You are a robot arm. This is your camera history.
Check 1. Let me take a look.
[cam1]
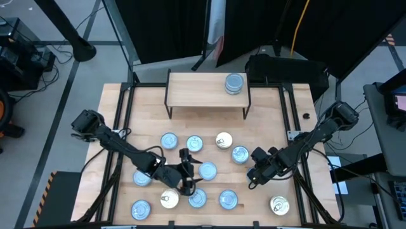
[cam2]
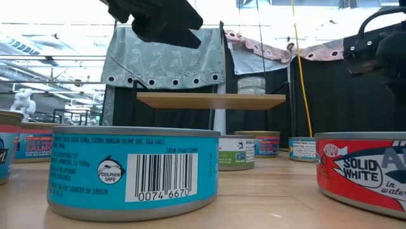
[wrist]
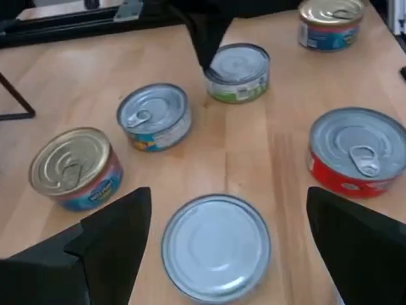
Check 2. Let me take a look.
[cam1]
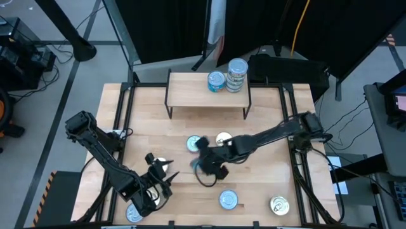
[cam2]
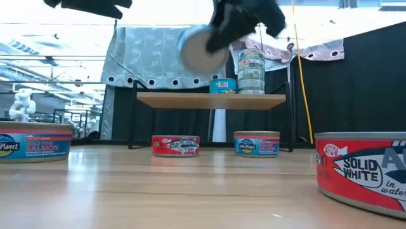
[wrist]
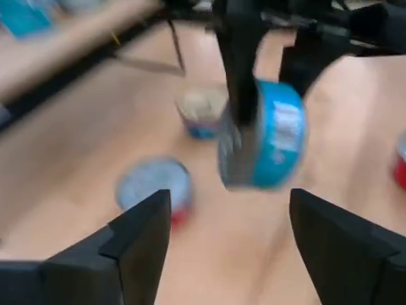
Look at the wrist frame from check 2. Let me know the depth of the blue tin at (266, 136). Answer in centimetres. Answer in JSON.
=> {"result_cm": 16.9}
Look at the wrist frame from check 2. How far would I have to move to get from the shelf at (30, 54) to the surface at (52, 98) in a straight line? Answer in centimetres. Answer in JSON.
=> {"result_cm": 23.4}
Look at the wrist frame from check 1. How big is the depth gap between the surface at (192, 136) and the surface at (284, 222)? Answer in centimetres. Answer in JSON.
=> {"result_cm": 8.3}
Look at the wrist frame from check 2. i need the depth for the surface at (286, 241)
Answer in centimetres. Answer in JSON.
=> {"result_cm": 27.1}
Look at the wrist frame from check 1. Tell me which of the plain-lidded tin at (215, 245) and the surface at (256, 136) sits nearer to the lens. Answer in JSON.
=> {"result": "plain-lidded tin at (215, 245)"}
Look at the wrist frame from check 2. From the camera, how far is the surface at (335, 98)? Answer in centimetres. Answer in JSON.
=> {"result_cm": 41.7}
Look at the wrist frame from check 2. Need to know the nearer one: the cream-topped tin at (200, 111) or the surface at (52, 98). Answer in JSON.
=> {"result": "cream-topped tin at (200, 111)"}
